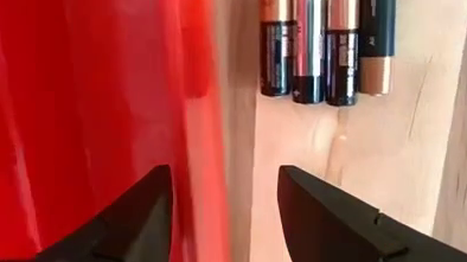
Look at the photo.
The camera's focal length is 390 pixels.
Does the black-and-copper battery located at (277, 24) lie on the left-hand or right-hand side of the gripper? right
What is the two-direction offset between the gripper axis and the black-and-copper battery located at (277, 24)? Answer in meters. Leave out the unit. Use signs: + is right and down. 0.026, -0.033
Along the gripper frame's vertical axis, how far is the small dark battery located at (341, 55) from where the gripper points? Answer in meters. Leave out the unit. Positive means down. -0.021
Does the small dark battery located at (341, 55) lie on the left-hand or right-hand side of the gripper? right
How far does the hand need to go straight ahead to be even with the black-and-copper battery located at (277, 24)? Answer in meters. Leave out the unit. 0.081
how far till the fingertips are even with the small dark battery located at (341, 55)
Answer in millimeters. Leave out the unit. 74
